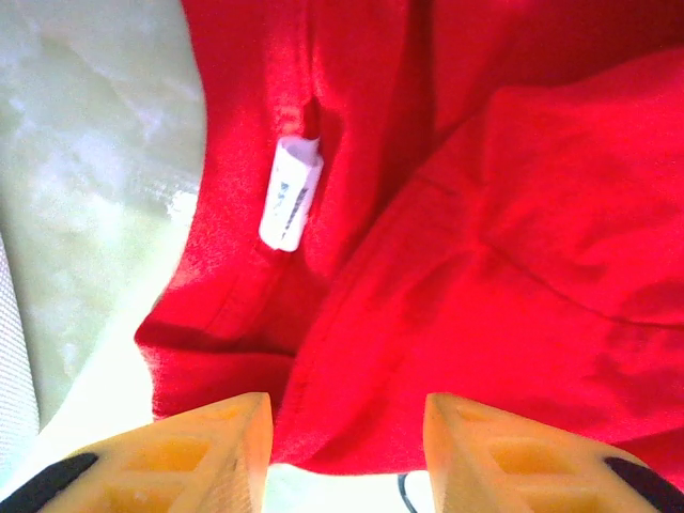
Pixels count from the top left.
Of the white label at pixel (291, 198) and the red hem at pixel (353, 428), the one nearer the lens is the white label.
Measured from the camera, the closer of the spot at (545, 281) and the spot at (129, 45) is the spot at (129, 45).
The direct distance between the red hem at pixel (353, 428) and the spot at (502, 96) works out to 11.5 centimetres.
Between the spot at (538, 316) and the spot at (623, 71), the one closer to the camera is the spot at (623, 71).
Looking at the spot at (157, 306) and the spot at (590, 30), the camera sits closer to the spot at (590, 30).
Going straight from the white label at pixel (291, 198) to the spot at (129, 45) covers 5.1 centimetres.
